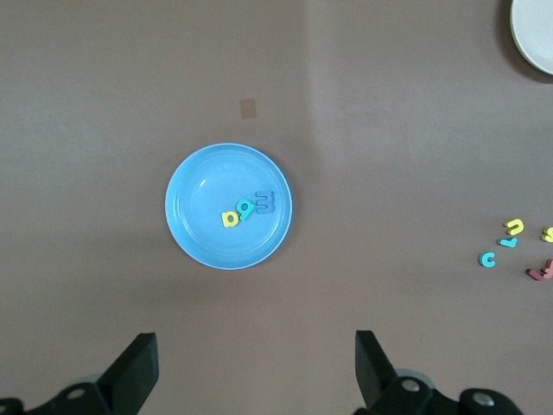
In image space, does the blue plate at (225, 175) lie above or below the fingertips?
The blue plate at (225, 175) appears above the fingertips in the 2D image.
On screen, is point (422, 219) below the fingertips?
No.
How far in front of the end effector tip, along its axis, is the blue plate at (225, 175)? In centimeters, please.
About 38.0 cm along the axis.
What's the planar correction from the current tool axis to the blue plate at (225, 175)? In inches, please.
Shift 3.0 in to the left and 3.4 in up.
